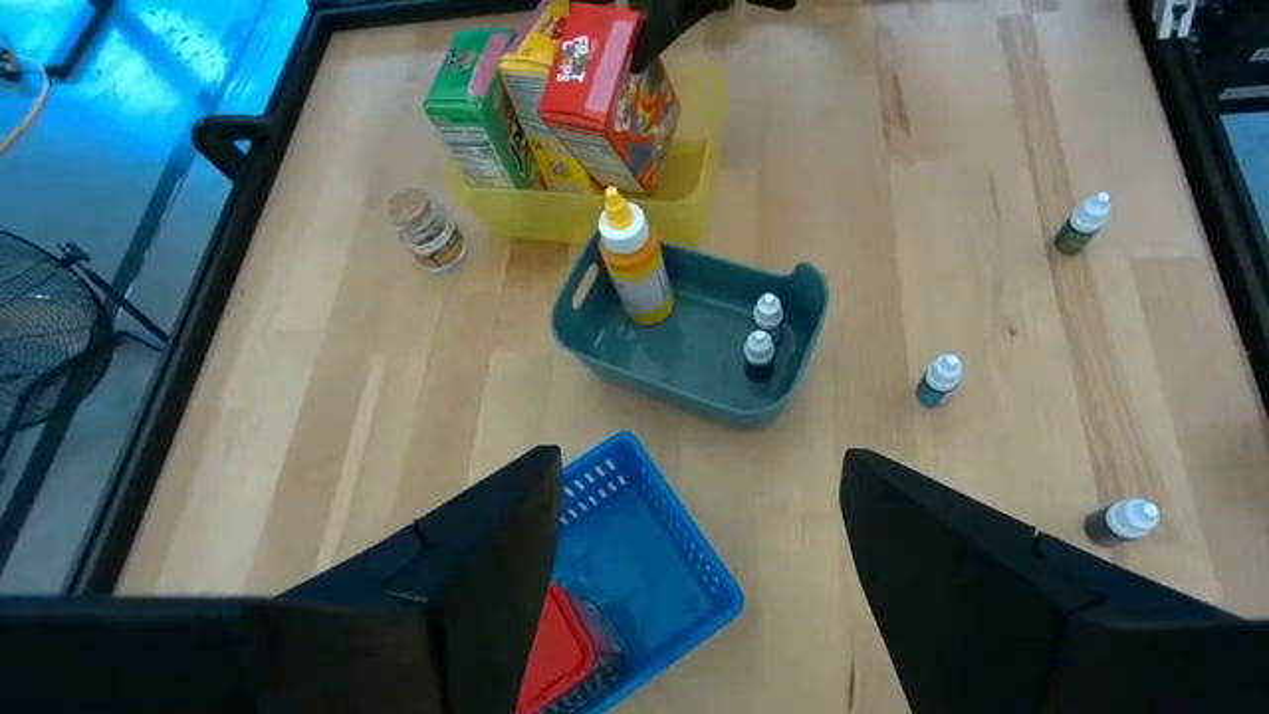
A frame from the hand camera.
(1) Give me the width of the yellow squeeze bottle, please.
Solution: Approx. 1.4 inches
